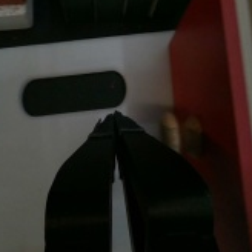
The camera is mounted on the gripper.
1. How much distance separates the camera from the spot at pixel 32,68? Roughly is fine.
Approx. 7 inches.
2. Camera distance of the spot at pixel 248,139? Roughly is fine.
Approx. 4 inches.
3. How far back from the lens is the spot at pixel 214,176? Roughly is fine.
Approx. 5 inches.
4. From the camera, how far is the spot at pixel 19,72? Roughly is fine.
Approx. 7 inches.
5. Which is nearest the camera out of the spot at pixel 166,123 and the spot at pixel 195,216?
The spot at pixel 195,216.
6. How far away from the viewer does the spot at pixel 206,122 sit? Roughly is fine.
Approx. 5 inches.
